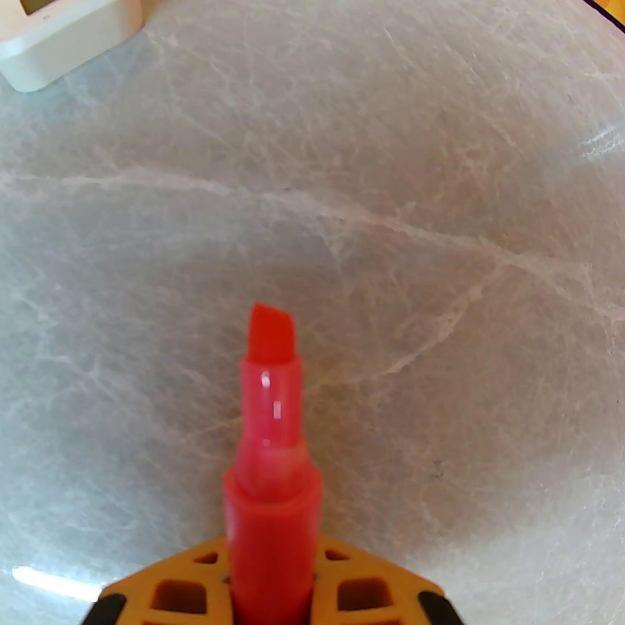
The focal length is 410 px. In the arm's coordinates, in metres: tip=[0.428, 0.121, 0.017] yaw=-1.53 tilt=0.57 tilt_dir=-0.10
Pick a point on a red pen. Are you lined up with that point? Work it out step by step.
Red pen: at (260, 591)
Spot straight below the gripper: (269, 539)
Error right in the image ≈ -0.005 m
Error up in the image ≈ 0.004 m
Image right, in the arm's axes = (cos(yaw), sin(yaw)) = (cos(-1.53), sin(-1.53)) = (0.041, -0.999)
Image up, in the arm's axes = (-sin(yaw), cos(yaw)) = (0.999, 0.041)
Move = error right * image right + error up * image up = -0.005 * (0.041, -0.999) + 0.004 * (0.999, 0.041) = (0.004, 0.005) m
Goal = tip + move = (0.428, 0.121) + (0.004, 0.005) = (0.432, 0.126) m
Distance to move = sqrt(0.004^2 + 0.005^2) = 0.006 m
Lined up (within 0.02 m)? 0.006 < 0.02, so yes
